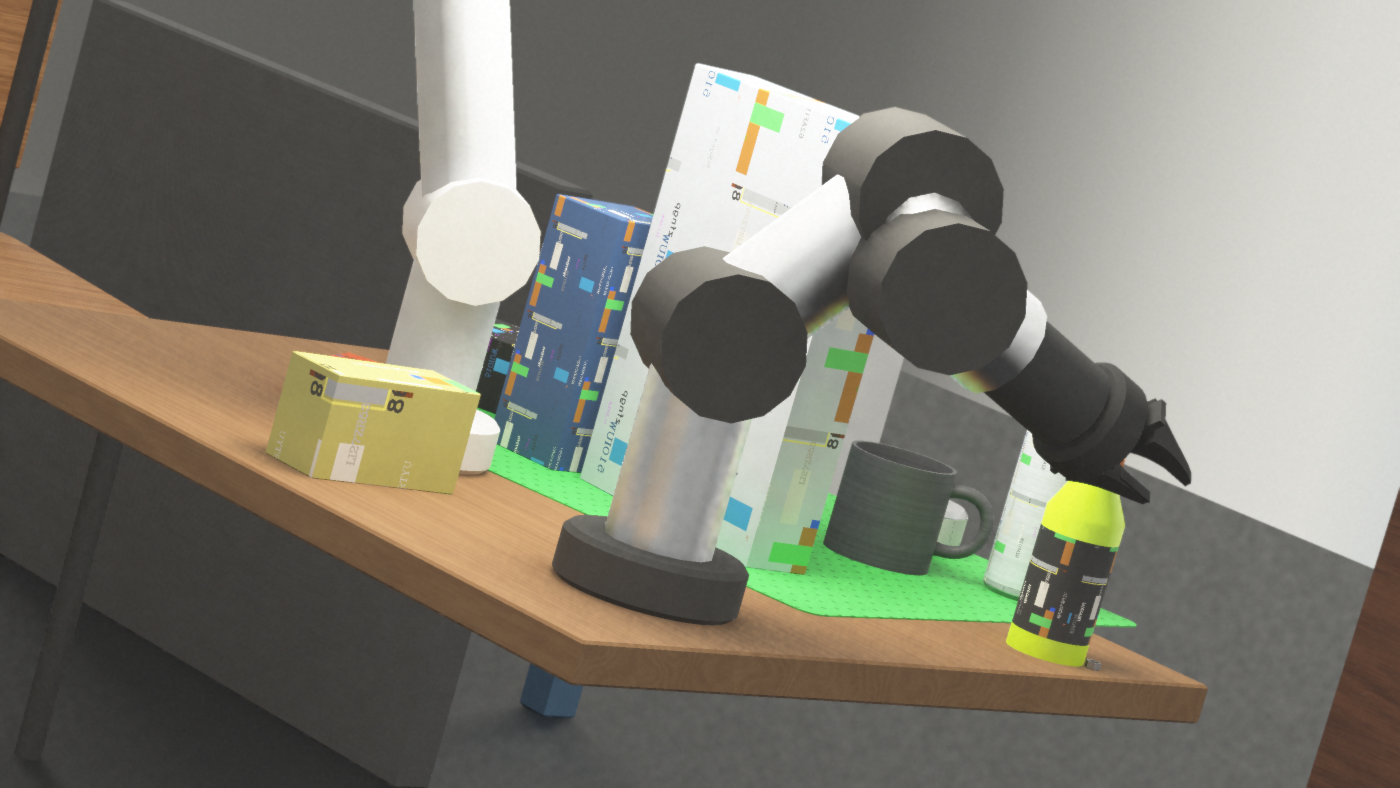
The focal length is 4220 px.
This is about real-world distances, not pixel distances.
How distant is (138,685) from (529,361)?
1.690 m

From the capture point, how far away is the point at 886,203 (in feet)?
8.712

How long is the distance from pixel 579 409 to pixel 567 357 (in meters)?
0.039

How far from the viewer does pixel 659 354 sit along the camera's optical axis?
2653 mm

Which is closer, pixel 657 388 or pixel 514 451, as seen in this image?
pixel 657 388

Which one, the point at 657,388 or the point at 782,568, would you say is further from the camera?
the point at 782,568

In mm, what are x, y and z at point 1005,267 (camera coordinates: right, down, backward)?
(189, -78, -2611)

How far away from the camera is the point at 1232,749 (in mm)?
6036

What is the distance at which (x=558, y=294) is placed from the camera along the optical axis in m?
3.085

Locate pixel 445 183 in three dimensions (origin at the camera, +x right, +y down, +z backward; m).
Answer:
(-0.177, -0.146, -2.933)

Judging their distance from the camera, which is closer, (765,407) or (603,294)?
(765,407)

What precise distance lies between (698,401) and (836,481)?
11.716ft

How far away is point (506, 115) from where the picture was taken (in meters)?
2.938

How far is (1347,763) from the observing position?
4841 millimetres

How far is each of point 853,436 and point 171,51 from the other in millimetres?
1593

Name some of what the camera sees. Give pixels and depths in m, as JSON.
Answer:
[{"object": "bottle", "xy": [1068, 574], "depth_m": 2.884}, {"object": "box", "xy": [570, 330], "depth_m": 3.073}]

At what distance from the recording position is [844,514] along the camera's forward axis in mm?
3066

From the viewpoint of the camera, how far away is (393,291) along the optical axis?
4624mm
